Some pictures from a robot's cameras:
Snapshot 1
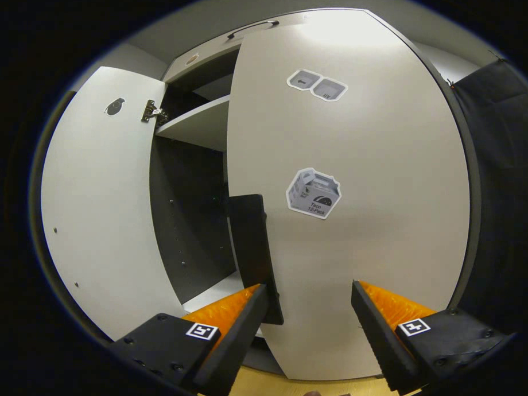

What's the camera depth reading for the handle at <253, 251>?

13.9cm.

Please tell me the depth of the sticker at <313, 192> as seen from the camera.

15.1cm.

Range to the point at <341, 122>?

14.2cm.

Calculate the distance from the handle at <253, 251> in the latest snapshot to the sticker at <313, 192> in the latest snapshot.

7.4cm.

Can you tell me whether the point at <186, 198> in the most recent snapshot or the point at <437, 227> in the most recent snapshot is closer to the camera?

The point at <437, 227> in the most recent snapshot.

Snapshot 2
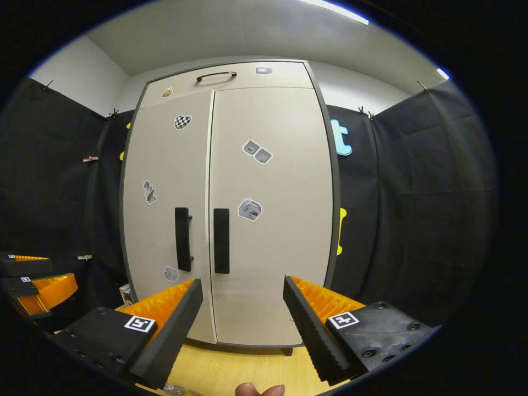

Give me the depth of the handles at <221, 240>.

28.7cm.

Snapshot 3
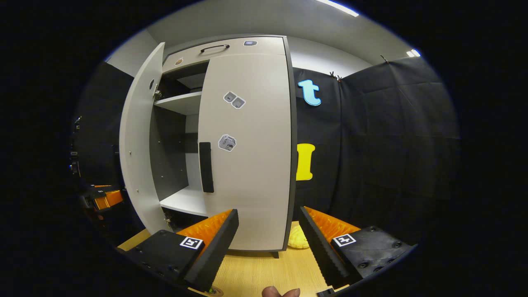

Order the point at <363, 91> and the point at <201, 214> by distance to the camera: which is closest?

The point at <201, 214>.

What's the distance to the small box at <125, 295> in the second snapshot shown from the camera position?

33.9cm.

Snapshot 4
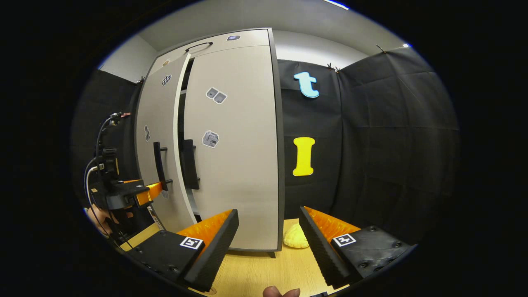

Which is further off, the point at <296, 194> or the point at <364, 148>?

The point at <296, 194>.

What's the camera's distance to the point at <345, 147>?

97.2cm.

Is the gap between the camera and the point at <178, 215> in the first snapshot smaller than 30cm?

No.

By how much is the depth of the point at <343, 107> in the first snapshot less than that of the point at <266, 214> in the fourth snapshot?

19.1cm.

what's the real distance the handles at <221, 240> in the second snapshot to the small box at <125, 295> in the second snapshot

43.6cm.

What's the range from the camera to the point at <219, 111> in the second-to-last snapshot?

31.3cm.

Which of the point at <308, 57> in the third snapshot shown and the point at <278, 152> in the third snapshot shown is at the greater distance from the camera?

The point at <308, 57> in the third snapshot shown.

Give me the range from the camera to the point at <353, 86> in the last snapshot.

79.5cm.

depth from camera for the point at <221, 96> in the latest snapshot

29.3cm.

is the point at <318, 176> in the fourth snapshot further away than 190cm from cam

No.

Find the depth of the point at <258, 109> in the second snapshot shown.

34.2cm.

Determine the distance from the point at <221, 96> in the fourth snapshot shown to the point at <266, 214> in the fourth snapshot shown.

37.6cm.

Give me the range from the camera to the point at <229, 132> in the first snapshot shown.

18.0cm.

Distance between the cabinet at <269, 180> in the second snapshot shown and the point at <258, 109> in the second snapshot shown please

18.3cm.

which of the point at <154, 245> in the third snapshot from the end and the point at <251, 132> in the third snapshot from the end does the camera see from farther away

The point at <251, 132> in the third snapshot from the end.

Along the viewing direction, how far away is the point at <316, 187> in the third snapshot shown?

104.7cm.

